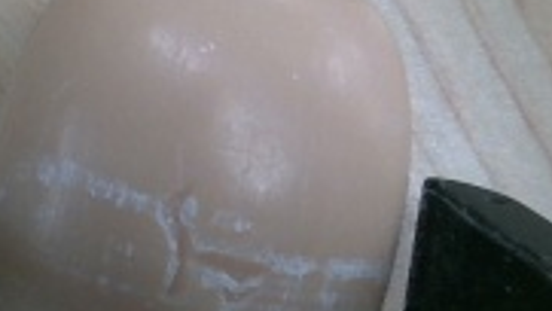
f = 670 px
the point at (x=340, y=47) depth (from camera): 7.9 centimetres
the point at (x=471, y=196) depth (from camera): 9.1 centimetres
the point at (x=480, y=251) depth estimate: 8.4 centimetres
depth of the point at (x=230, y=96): 7.3 centimetres
